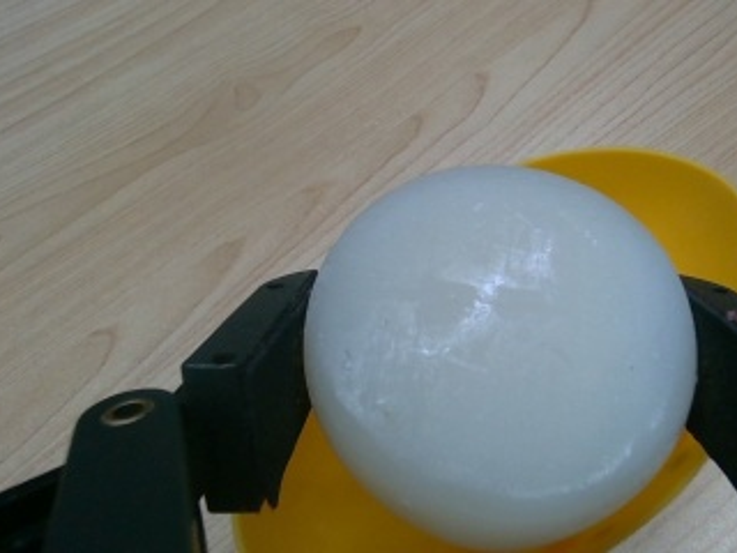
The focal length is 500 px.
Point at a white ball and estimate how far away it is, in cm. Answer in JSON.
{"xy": [498, 328], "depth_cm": 7.4}
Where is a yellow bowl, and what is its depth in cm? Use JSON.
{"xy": [330, 519], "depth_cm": 10.6}
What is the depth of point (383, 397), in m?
0.073
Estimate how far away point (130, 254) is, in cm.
17.8
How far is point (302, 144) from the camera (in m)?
0.195
